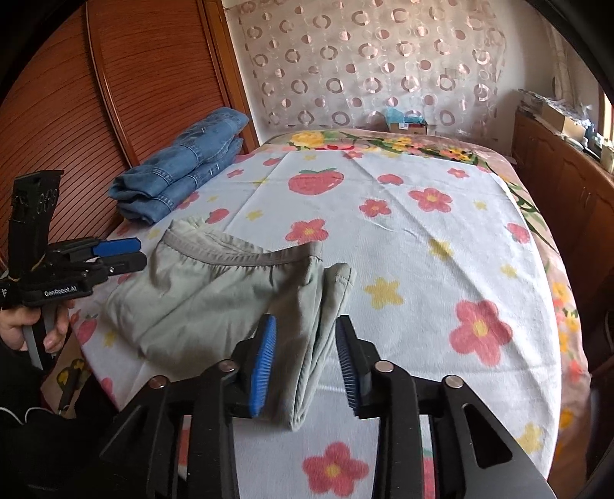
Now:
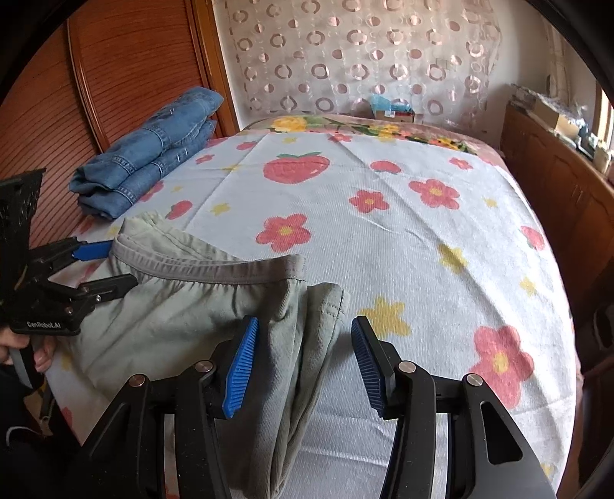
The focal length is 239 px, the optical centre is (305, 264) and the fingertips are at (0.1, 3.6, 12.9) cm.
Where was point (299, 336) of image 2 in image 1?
[318, 296]
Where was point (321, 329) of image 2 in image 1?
[335, 292]
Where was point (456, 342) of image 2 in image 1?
[440, 311]
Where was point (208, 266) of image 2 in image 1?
[249, 255]
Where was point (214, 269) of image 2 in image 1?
[255, 256]
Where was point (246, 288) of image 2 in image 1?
[279, 267]
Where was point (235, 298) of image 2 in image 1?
[272, 274]
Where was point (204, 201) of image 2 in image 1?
[239, 209]
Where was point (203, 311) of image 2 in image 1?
[248, 284]
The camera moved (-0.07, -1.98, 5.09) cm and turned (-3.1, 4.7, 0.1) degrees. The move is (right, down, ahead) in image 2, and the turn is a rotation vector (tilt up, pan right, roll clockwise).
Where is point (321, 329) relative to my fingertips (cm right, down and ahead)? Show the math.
In image 1: (335, 292)
Lens distortion: small
Corrected for the turn = (335, 292) rotated by (3.1, -4.7, -0.1) degrees = (315, 279)
Disparity in y = 279 - 329 = -50 px
Pixels from centre = 279 - 264 = 15 px
Depth = (focal length · move down - pixels from centre · move ahead) / disparity = (239 · (-1.98) - 15 · 5.09) / (-50) = (-473.22 - 76.35) / (-50) = -549.57 / (-50) = 11.0 cm
Right of the camera = (x - centre x) · depth / focal length = (321 - 305) · 11.0 / 239 = 0.7 cm
Down from the camera = (y - centre y) · depth / focal length = (329 - 264) · 11.0 / 239 = 3.0 cm
Offset = (right, down, depth) - fingertips = (0.7, 3.0, 11.0) - (0.1, 3.6, 12.9) = (0.6, -0.6, -1.9) cm
Between the fingers? maybe
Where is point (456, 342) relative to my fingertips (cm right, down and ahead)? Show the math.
In image 1: (440, 311)
Lens distortion: too large to triangulate
Estimated depth ≈ 11.3 cm
Right of the camera ≈ 8.7 cm
Down from the camera ≈ 4.5 cm
Offset = (right, down, depth) - fingertips = (8.7, 4.5, 11.3) - (0.1, 3.6, 12.9) = (8.6, 0.9, -1.6) cm
Between the fingers? no
